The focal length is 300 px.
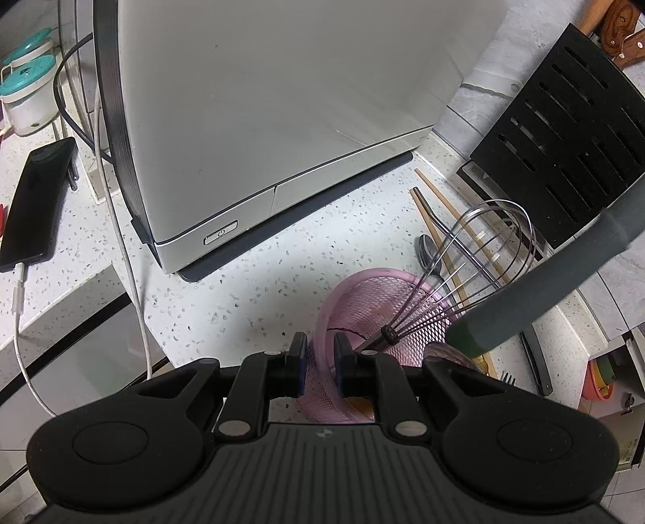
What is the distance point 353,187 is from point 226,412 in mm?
302

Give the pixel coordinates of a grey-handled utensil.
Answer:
(544, 282)

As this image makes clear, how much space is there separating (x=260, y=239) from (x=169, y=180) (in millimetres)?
133

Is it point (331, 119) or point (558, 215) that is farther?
point (558, 215)

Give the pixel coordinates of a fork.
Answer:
(509, 379)

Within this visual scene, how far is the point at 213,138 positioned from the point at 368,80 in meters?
0.120

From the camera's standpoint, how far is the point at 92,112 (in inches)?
6.67

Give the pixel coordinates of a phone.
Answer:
(36, 202)

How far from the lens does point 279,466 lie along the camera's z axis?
48 millimetres

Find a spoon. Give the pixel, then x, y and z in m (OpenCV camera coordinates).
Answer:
(428, 251), at (0.111, -0.018, 0.303)

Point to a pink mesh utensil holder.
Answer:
(363, 306)

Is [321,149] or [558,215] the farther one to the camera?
[558,215]

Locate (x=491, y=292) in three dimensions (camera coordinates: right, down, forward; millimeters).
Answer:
(204, 29, 324)

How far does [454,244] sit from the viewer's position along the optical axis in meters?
0.342

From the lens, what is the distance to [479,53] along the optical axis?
0.829 feet

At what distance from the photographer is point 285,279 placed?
0.254m

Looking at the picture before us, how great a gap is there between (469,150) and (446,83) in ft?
0.405

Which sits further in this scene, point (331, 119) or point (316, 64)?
point (331, 119)

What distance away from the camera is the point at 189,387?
0.238 feet

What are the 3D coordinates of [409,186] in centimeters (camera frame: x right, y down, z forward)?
(11.2, -10.7, 37.1)

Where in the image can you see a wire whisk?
(476, 258)

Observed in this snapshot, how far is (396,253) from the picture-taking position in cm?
30.5

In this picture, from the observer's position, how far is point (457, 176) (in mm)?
391
